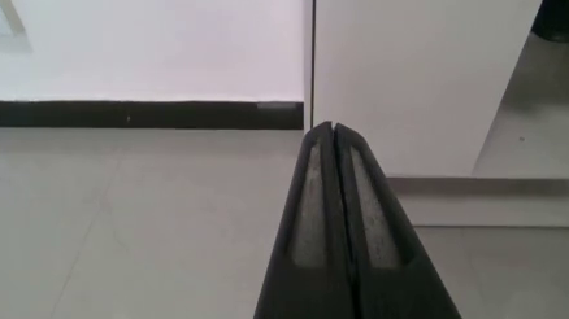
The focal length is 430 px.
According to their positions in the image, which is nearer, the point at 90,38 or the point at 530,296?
the point at 530,296

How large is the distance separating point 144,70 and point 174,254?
15.15 inches

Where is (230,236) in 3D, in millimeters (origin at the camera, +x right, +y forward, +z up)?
(-98, 765, -139)

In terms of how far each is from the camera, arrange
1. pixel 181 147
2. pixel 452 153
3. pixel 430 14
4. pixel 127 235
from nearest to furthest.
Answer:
pixel 430 14
pixel 452 153
pixel 127 235
pixel 181 147

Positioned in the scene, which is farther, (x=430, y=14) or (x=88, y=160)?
(x=88, y=160)

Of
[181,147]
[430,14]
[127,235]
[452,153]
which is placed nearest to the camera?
[430,14]

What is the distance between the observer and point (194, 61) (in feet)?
2.811

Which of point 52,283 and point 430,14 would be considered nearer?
point 430,14

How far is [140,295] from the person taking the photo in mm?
687

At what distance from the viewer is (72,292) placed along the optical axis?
0.691 metres

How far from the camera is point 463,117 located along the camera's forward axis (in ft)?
1.912

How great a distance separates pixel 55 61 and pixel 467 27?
777 mm

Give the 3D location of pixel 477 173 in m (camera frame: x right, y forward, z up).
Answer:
(0.309, 0.669, -0.022)

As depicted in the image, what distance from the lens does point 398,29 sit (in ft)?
1.637

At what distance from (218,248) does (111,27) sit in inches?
18.37

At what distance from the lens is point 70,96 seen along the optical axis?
3.013 feet

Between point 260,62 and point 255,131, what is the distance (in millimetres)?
168

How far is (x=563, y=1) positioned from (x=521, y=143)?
23.9 cm

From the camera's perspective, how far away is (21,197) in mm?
833

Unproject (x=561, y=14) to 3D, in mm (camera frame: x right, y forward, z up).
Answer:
(374, 554, 195)

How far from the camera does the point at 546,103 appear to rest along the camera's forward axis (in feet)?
2.535

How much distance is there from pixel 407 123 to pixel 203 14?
440 millimetres

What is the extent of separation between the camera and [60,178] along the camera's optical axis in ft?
2.841
